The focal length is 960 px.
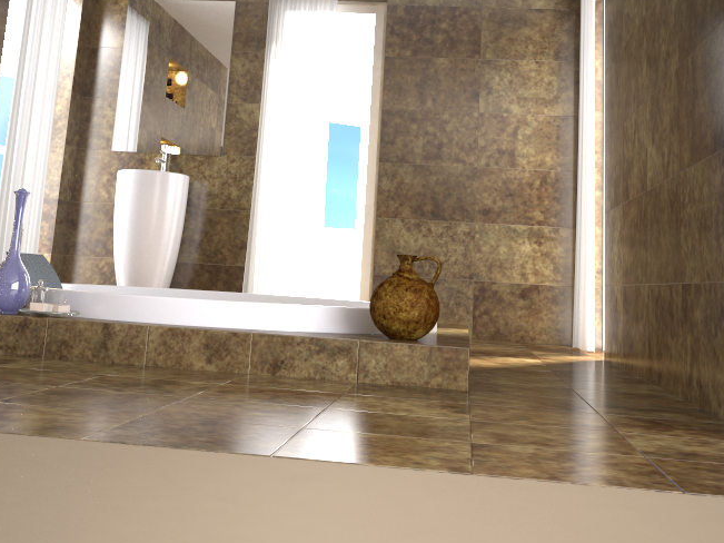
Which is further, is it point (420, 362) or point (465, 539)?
point (420, 362)

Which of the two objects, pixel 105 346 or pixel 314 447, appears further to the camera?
pixel 105 346

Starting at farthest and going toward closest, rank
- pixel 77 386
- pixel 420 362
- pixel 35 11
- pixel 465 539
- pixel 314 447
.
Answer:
pixel 35 11 → pixel 420 362 → pixel 77 386 → pixel 314 447 → pixel 465 539

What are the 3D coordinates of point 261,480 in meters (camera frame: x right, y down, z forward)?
(-0.15, 0.30, 1.52)

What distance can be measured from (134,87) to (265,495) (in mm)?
5450

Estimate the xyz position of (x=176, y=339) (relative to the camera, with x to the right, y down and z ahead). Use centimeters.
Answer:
(-58, 21, 310)

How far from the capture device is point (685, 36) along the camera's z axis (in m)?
3.08

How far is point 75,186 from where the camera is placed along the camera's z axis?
6.48m

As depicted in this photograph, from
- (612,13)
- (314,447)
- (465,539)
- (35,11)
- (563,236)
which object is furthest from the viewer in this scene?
(563,236)

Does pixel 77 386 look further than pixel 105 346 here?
No

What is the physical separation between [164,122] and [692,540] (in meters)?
5.54

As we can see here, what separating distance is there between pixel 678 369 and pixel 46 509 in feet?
7.96

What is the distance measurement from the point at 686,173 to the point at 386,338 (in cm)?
110

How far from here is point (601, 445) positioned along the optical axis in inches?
82.0

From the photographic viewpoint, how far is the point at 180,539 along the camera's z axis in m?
1.17

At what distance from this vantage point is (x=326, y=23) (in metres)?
6.31

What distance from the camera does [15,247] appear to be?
3234mm

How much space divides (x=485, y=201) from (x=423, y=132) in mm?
596

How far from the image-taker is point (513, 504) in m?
1.47

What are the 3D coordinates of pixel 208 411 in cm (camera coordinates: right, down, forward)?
(-34, 30, 220)

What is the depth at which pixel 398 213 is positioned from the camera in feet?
20.5

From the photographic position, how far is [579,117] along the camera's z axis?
5648mm

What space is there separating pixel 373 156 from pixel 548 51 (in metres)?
1.34
